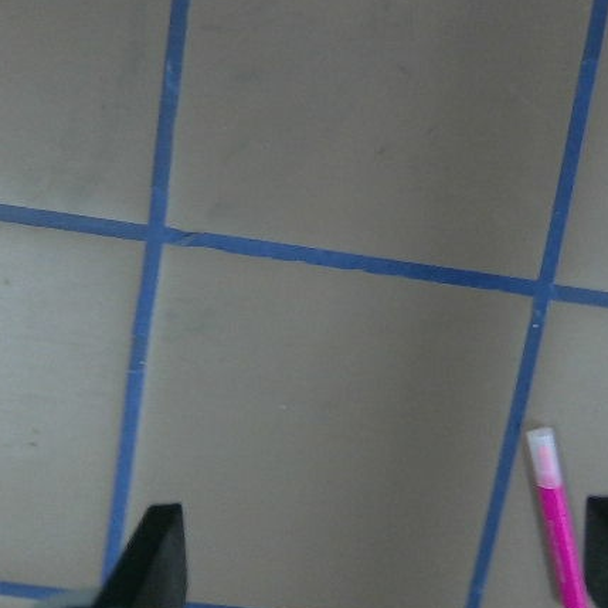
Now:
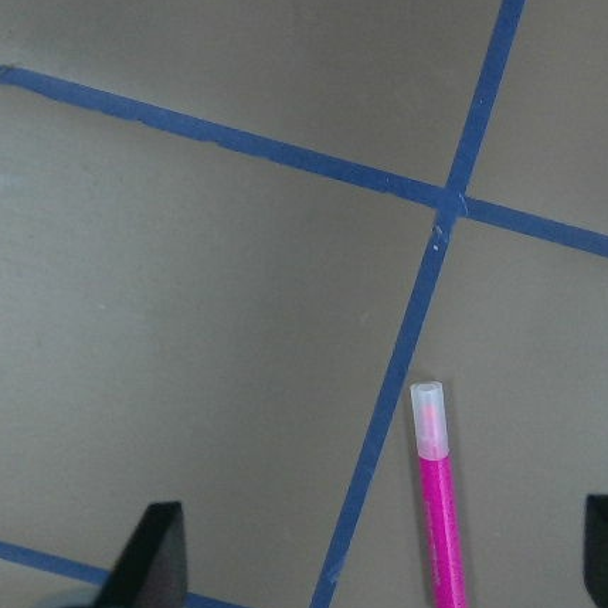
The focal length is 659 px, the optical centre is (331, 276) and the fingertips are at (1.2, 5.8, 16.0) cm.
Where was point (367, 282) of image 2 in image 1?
[485, 359]
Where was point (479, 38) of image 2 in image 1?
[553, 166]
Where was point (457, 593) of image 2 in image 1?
[578, 593]
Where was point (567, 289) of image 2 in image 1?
out of view
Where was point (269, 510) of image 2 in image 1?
[425, 545]
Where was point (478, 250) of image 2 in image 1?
[567, 323]
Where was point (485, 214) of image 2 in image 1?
[570, 296]
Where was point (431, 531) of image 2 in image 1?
[555, 545]
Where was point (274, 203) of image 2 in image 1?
[409, 309]
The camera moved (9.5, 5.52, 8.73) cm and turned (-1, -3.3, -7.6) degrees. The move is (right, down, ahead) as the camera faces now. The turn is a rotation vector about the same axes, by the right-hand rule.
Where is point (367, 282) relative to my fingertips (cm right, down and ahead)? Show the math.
Match in image 1: (485, 359)
Lens distortion: small
Without the rotation = (485, 359) rotated by (1, 3.3, 7.6) degrees = (513, 371)
Parallax in x = 513 - 367 = 146 px
Pixels from centre = 513 - 331 = 182 px
Depth = (focal length * move right - pixels from centre * move ahead) / parallax = (659 * 9.5 - 182 * 8.73) / 146 = (6260.5 - 1588.86) / 146 = 4671.64 / 146 = 32.0 cm
Right of the camera = (x - centre x) * depth / focal length = (367 - 331) * 32.0 / 659 = 1.7 cm
Down from the camera = (y - centre y) * depth / focal length = (282 - 276) * 32.0 / 659 = 0.3 cm
From the fingertips = (right, down, depth) - fingertips = (1.7, 0.3, 32.0) - (1.2, 5.8, 16.0) = (0.5, -5.5, 16.0) cm
Between the fingers? no
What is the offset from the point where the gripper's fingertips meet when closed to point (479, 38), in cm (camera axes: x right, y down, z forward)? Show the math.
Match in image 1: (553, 166)
Lens distortion: small
Without the rotation = (553, 166) rotated by (1, 3.3, 7.6) degrees = (611, 185)
Parallax in y = 185 - 38 = 147 px
Pixels from centre = 185 - 276 = -91 px
Depth = (focal length * move down - pixels from centre * move ahead) / parallax = (659 * 5.52 - (-91) * 8.73) / 147 = (3637.68 - (-794.43)) / 147 = 4432.11 / 147 = 30.2 cm
Right of the camera = (x - centre x) * depth / focal length = (479 - 331) * 30.2 / 659 = 6.8 cm
Down from the camera = (y - centre y) * depth / focal length = (38 - 276) * 30.2 / 659 = -10.9 cm
From the fingertips = (right, down, depth) - fingertips = (6.8, -10.9, 30.2) - (1.2, 5.8, 16.0) = (5.6, -16.7, 14.2) cm
Between the fingers? no
